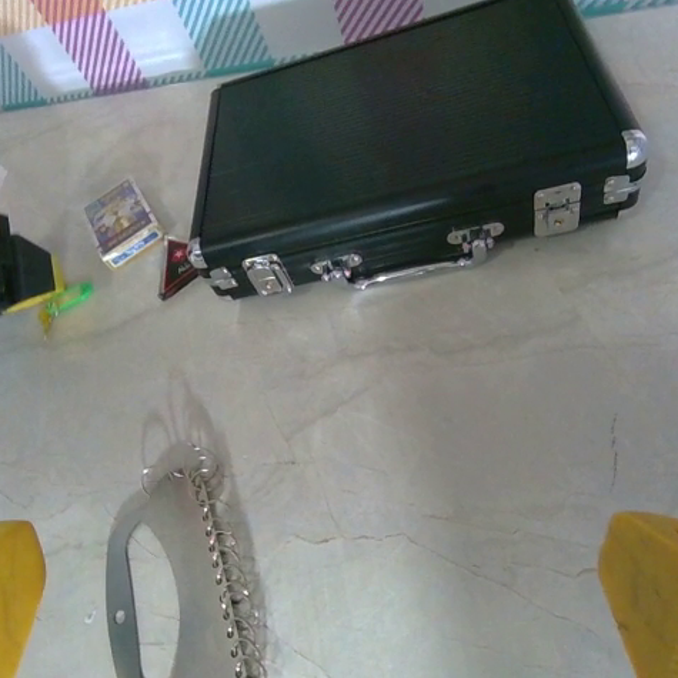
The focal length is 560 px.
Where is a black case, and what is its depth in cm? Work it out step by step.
Position in the image: (378, 160)
Edges: (193, 223), (616, 90)
Apparent span = √((616 - 193)² + (223 - 90)²) = 443 px
Actual span ≈ 28.9 cm
Depth = focal length × actual span / apparent span = 560 × 28.9 / 443 = 36.5 cm
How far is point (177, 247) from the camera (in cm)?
49.2
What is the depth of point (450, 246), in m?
0.38
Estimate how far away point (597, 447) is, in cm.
30.8
